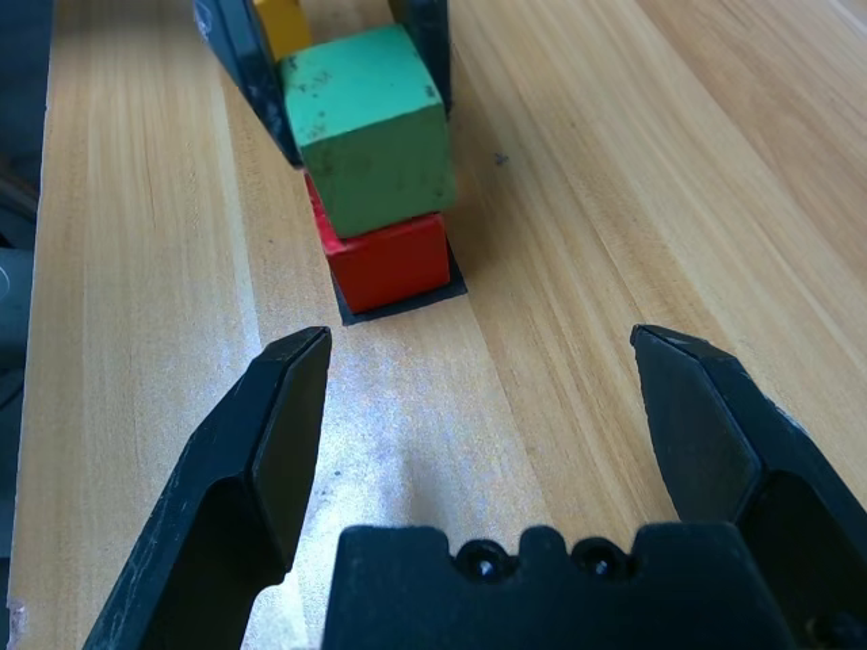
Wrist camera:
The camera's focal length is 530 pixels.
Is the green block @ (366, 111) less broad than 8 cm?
Yes.
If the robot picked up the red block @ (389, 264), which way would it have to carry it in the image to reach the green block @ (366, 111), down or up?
Up.
